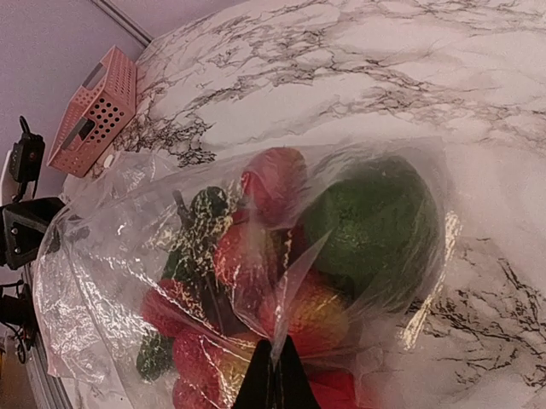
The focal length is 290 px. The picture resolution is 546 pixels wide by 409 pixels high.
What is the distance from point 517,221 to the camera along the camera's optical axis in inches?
4.94

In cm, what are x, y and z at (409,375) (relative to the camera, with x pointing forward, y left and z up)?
(12.8, -7.8, -9.4)

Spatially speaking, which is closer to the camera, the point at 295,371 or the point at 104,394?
the point at 295,371

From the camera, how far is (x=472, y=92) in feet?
0.551

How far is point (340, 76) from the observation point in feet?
0.801

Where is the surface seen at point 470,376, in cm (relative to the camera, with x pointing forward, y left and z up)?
(10.9, -10.7, -9.1)

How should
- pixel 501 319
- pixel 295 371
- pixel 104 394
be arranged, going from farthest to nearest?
pixel 104 394 → pixel 501 319 → pixel 295 371

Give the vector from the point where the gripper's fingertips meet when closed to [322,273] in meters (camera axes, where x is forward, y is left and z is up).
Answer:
(0.024, -0.022, 0.023)

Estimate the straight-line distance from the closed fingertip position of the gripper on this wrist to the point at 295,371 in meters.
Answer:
0.025

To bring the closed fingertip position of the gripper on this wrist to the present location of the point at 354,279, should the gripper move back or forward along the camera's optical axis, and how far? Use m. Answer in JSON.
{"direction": "forward", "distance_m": 0.024}

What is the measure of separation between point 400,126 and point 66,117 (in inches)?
29.12

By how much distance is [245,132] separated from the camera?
28.3 cm

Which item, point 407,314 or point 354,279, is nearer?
point 354,279

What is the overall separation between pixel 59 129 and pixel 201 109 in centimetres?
44.9

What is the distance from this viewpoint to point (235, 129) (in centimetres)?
29.5

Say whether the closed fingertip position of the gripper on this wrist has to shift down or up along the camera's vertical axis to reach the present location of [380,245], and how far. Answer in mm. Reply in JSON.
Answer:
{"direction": "up", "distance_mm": 33}

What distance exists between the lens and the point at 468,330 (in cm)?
12.1

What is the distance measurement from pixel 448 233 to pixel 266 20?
1.228ft

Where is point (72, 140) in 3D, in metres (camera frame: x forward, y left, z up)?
(0.450, 0.352, 0.114)

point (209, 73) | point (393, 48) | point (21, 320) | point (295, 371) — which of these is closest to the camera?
point (295, 371)

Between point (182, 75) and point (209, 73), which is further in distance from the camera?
point (182, 75)

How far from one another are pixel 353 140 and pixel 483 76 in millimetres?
119

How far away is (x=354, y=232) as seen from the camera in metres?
0.120

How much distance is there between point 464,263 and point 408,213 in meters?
0.055

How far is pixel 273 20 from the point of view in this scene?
36.0 cm

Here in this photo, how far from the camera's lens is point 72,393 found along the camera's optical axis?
28.5 cm

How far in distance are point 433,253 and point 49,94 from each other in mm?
868
